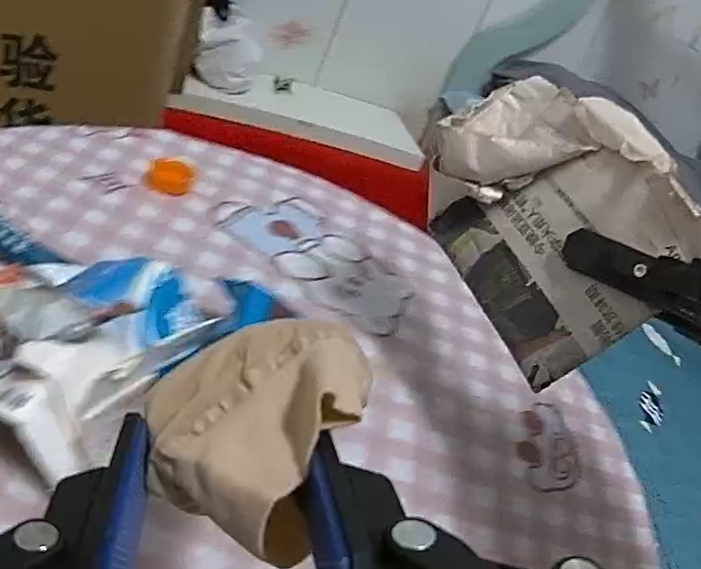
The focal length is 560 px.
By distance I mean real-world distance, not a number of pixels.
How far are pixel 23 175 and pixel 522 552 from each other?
1.154 ft

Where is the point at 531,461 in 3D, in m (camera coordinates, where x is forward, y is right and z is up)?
(0.289, 0.103, -0.095)

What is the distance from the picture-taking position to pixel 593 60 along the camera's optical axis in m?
1.62

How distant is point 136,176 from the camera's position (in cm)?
34.4

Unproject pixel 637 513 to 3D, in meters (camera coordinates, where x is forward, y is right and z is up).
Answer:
(0.290, 0.181, -0.133)

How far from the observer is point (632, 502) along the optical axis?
0.969 feet

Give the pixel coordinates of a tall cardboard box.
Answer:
(51, 14)

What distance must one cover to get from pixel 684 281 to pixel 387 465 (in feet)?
0.50

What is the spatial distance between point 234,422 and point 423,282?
28.6cm

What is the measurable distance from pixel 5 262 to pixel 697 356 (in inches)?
56.25

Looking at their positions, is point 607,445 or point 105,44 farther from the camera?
point 105,44

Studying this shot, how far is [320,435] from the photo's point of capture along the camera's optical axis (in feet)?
0.35

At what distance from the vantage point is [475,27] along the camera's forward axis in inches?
59.96

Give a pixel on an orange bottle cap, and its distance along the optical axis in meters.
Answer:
(170, 175), 0.344 meters

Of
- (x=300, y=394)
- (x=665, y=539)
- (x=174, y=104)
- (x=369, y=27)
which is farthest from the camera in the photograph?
(x=369, y=27)

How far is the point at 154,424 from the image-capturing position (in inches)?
4.26

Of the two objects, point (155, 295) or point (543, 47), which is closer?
point (155, 295)

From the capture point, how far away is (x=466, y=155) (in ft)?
0.82

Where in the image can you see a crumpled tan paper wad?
[257,418]

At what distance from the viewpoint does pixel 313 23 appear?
146.1 centimetres
